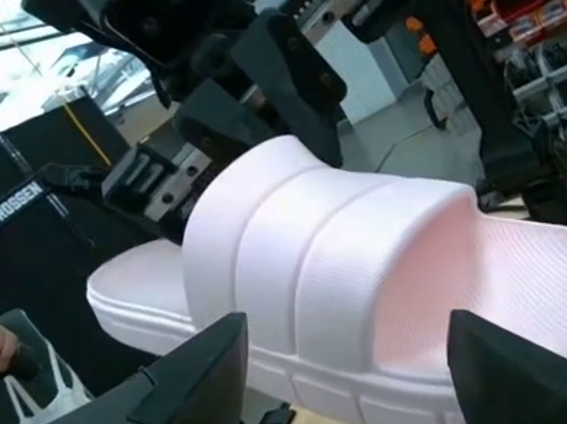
What's the straight-line gap from fingertip to the pink slide? I need it in centimetres.
Answer:
3
